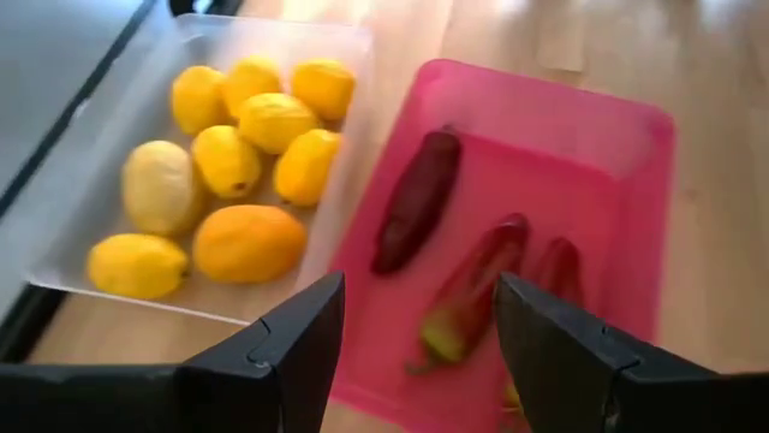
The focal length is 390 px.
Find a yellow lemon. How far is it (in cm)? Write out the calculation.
Position in the image: (303, 167)
Endpoints: (291, 202), (317, 129)
Span in the image = √((317 - 291)² + (202 - 129)²) = 77 px
Actual span ≈ 6.1 cm
Depth = focal length × actual span / span in the image = 390 × 6.1 / 77 = 30.9 cm
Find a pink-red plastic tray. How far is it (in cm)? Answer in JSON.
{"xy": [567, 158], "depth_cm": 32.6}
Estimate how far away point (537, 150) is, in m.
0.333
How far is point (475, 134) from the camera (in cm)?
34.7
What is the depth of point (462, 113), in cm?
33.4
